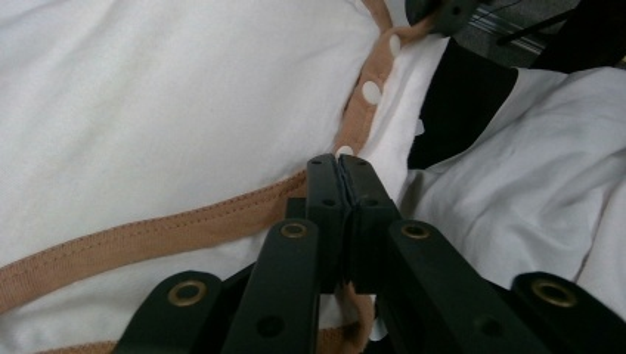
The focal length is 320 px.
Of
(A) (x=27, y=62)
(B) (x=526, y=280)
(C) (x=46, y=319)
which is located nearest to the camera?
(B) (x=526, y=280)

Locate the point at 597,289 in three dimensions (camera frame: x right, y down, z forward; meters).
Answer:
(0.127, 0.051, 0.141)

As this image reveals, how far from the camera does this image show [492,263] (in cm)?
14.0

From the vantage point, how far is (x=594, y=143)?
173 millimetres

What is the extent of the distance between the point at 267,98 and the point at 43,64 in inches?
3.19

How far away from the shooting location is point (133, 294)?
0.091m

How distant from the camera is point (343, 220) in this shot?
8.3 cm

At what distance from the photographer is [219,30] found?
13.2cm

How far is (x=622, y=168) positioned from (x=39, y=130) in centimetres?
26.4

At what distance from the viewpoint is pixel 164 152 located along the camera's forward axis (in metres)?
0.112

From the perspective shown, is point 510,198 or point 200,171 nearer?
point 200,171

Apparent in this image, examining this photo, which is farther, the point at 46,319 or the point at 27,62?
the point at 27,62

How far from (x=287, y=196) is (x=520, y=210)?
120 millimetres

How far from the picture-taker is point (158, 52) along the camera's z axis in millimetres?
124

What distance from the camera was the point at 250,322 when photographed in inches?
1.93

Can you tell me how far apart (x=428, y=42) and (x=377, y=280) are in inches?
4.50

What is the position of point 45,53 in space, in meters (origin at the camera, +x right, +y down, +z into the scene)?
(-0.097, -0.045, 0.116)

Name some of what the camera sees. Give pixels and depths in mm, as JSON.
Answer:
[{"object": "snap strip", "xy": [366, 95], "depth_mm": 124}]
